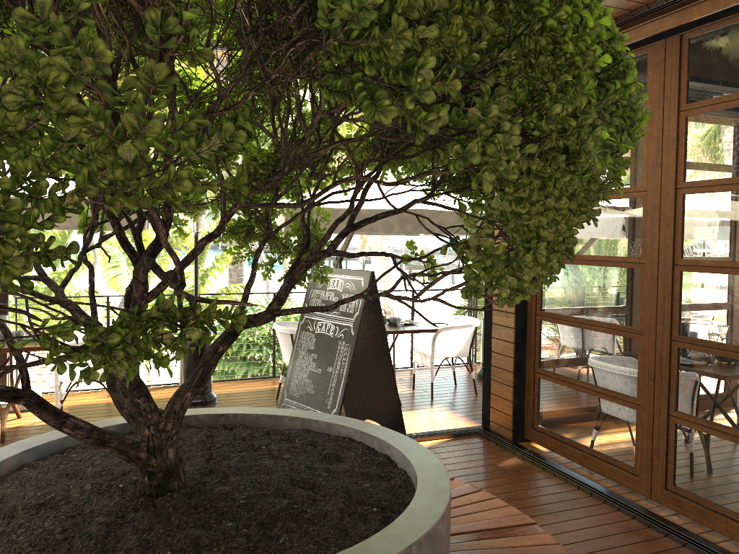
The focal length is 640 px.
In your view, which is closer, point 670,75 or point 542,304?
point 670,75

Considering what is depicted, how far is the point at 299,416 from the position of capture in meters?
2.75

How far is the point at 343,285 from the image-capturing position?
4.68m

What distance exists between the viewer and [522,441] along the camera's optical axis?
16.9ft

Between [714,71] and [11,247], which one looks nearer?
[11,247]

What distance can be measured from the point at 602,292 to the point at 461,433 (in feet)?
5.65

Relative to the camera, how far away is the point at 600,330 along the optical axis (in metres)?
4.36

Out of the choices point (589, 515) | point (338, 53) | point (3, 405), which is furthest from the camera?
point (3, 405)

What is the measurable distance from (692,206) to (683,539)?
1836mm

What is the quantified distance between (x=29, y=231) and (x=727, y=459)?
10.8 metres

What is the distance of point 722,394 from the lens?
3.51 metres

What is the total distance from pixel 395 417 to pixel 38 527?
3.26 metres

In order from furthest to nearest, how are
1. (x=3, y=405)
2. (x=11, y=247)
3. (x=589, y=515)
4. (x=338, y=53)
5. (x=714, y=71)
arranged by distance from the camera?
1. (x=3, y=405)
2. (x=589, y=515)
3. (x=714, y=71)
4. (x=338, y=53)
5. (x=11, y=247)

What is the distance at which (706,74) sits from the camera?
3597 millimetres

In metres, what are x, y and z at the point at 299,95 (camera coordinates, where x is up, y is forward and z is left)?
(0.38, 1.45, 0.16)

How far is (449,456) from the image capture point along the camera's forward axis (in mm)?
4769

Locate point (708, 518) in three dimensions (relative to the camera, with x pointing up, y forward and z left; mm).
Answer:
(-1413, 3564, -1887)

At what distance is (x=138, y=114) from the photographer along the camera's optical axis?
30.0 inches

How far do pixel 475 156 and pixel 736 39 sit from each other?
3287mm

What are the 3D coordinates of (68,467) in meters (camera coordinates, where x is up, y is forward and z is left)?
(-0.69, 2.19, 1.03)

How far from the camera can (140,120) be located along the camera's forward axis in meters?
0.76

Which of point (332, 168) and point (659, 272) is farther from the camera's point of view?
point (659, 272)

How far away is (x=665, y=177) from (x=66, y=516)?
3.54 meters
